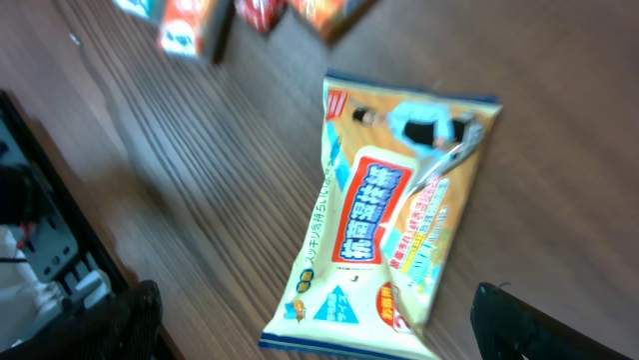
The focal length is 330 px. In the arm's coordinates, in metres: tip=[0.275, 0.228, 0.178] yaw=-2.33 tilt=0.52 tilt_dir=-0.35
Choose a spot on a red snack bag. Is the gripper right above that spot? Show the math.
Red snack bag: at (258, 15)
Spot straight below the gripper: (363, 235)
Error right in the image ≈ -0.098 m
Error up in the image ≈ 0.195 m
Image right, in the arm's axes = (cos(yaw), sin(yaw)) = (cos(-2.33), sin(-2.33)) = (-0.688, -0.725)
Image up, in the arm's axes = (-sin(yaw), cos(yaw)) = (0.725, -0.688)
Move = error right × image right + error up × image up = -0.098 × (-0.688, -0.725) + 0.195 × (0.725, -0.688) = (0.209, -0.063) m
Goal = tip + move = (0.275, 0.228) + (0.209, -0.063) = (0.484, 0.165) m
Distance to move = √(0.209² + (-0.063)²) = 0.218 m
Lined up (within 0.02 m)? 0.218 ≥ 0.02, so no
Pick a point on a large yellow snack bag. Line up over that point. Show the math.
Large yellow snack bag: at (402, 135)
Spot straight below the gripper: (363, 235)
Error right in the image ≈ 0.029 m
Error up in the image ≈ 0.073 m
Image right, in the arm's axes = (cos(yaw), sin(yaw)) = (cos(-2.33), sin(-2.33)) = (-0.688, -0.725)
Image up, in the arm's axes = (-sin(yaw), cos(yaw)) = (0.725, -0.688)
Move = error right × image right + error up × image up = 0.029 × (-0.688, -0.725) + 0.073 × (0.725, -0.688) = (0.033, -0.071) m
Goal = tip + move = (0.275, 0.228) + (0.033, -0.071) = (0.308, 0.157) m
Distance to move = √(0.033² + (-0.071)²) = 0.078 m
Lined up already (within 0.02 m)? 0.078 ≥ 0.02, so no
